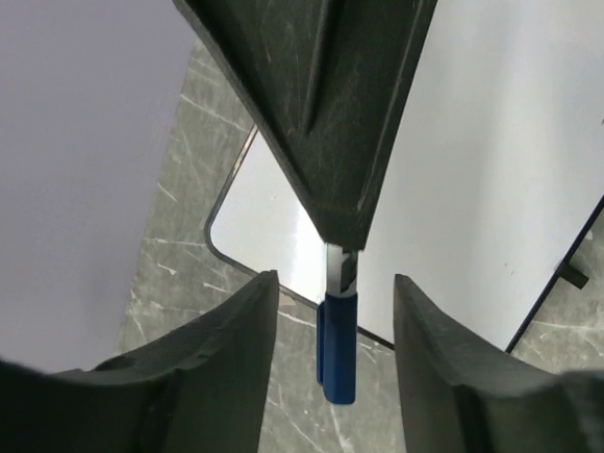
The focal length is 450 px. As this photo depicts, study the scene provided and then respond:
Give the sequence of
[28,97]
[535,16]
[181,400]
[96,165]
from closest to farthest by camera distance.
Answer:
[181,400] → [535,16] → [28,97] → [96,165]

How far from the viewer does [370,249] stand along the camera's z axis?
0.40 meters

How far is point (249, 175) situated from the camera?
1.311 ft

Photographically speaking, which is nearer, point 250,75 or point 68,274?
point 250,75

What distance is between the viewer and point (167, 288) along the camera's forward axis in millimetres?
714

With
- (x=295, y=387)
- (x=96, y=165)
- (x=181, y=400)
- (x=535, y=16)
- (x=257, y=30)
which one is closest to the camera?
(x=181, y=400)

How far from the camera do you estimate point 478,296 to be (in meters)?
0.39

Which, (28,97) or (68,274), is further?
(68,274)

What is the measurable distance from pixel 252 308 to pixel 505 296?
13.28 inches

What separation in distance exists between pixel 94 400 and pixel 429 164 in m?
0.36

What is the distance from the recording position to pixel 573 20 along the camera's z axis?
342mm

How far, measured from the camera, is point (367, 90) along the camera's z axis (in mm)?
114

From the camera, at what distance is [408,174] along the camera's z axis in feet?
1.25

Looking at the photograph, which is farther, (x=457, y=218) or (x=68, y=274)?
(x=68, y=274)

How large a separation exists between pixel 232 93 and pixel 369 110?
2.014 feet

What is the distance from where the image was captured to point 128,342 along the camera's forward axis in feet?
2.46

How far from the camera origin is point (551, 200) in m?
0.37

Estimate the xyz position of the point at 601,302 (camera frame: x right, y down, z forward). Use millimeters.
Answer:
(269, 68, 372)

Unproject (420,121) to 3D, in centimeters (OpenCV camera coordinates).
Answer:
(10.1, -8.9, 37.3)

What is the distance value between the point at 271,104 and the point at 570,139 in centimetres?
33.6

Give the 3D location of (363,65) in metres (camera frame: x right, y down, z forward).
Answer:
(0.016, -0.040, 0.112)

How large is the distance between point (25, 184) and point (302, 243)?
0.43 metres

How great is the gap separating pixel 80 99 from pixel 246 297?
0.64 meters
